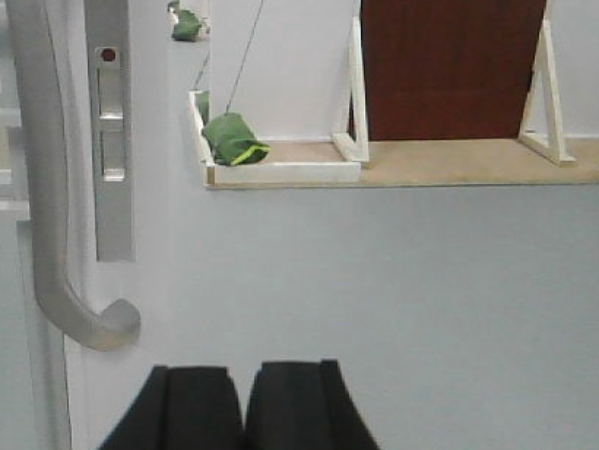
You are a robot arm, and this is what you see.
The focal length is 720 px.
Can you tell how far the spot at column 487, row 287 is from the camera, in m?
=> 2.21 m
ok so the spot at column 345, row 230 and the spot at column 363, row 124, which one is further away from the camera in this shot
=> the spot at column 363, row 124
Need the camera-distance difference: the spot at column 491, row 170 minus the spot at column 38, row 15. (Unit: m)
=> 2.72 m
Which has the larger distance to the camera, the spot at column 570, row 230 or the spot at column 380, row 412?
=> the spot at column 570, row 230
